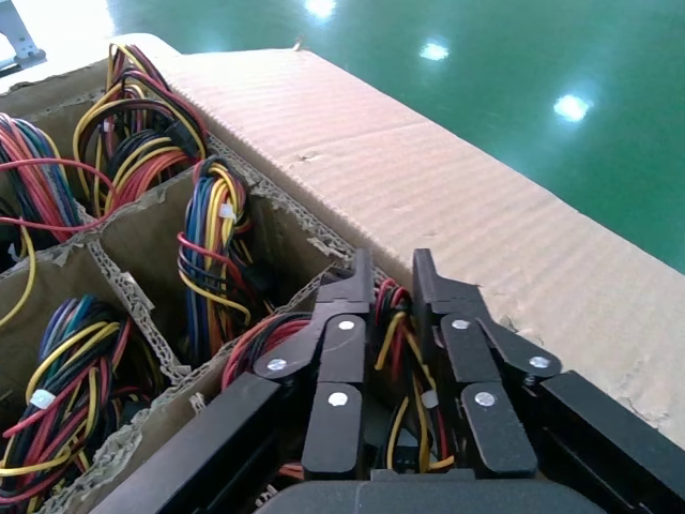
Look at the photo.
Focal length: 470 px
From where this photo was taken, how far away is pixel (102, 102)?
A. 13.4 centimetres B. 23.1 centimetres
B. 23.1 centimetres
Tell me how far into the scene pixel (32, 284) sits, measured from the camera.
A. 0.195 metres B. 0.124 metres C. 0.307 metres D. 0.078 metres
A. 0.195 metres
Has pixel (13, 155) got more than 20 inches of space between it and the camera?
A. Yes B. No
B. No
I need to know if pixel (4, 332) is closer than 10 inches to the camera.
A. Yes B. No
A. Yes
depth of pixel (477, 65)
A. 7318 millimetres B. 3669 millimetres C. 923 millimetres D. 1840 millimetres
D. 1840 millimetres
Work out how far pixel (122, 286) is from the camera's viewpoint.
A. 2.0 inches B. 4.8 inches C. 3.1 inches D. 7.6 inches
D. 7.6 inches
